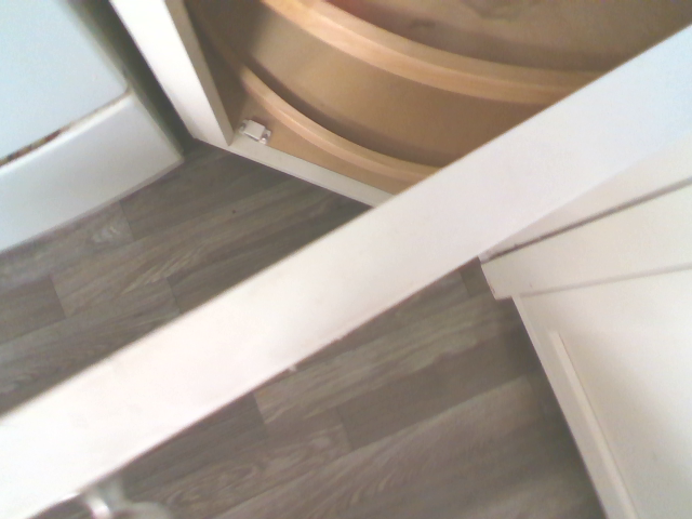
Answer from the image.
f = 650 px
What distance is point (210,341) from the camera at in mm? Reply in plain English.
The camera is 130 mm from point (210,341).
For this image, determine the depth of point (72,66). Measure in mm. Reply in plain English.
Point (72,66) sits about 551 mm away.
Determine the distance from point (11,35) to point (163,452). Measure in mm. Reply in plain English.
It's about 619 mm.
